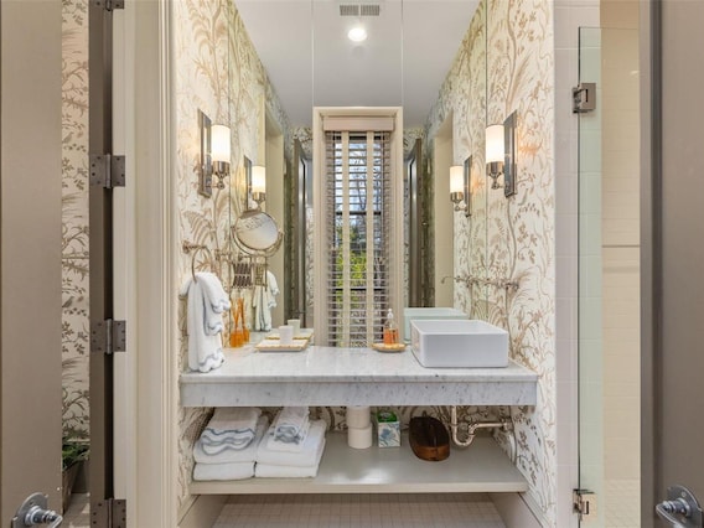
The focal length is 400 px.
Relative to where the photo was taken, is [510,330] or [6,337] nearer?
[6,337]

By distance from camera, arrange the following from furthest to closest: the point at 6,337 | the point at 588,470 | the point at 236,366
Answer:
the point at 236,366, the point at 588,470, the point at 6,337

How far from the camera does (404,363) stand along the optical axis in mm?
1740

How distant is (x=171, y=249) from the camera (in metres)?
1.46

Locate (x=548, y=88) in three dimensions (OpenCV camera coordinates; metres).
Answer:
(0.71, -0.63, 1.43)

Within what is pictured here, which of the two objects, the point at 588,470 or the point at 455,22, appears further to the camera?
the point at 455,22

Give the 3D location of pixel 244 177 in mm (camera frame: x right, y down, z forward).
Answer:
(-596, -480, 2240)

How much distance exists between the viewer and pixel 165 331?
143 centimetres

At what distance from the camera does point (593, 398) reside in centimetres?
141

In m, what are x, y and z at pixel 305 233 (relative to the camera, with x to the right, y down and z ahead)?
(-0.26, -0.17, 2.24)

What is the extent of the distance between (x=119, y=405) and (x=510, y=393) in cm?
142

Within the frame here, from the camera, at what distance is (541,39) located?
148cm

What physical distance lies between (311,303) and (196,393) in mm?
817

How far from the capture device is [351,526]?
182 cm

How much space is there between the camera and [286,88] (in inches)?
90.6

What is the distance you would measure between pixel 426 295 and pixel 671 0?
5.61ft

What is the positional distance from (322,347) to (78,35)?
209 cm

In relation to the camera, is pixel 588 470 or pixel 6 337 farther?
pixel 588 470

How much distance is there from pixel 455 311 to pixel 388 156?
921 mm

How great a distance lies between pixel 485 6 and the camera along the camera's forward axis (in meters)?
2.02

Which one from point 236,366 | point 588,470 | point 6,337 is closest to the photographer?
point 6,337

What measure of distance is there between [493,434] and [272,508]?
3.83 ft

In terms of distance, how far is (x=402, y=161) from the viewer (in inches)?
83.9
